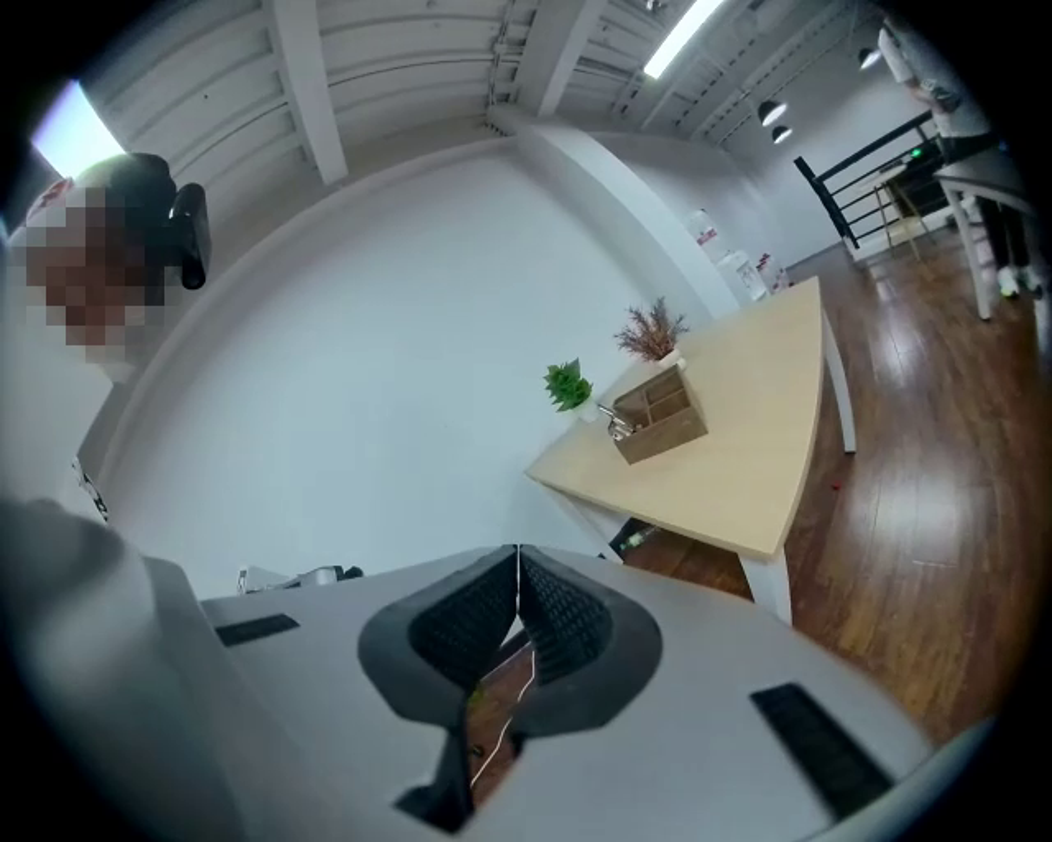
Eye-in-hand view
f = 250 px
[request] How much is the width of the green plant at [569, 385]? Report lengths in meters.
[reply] 0.160 meters
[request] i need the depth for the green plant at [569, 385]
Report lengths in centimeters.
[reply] 98.5 centimeters
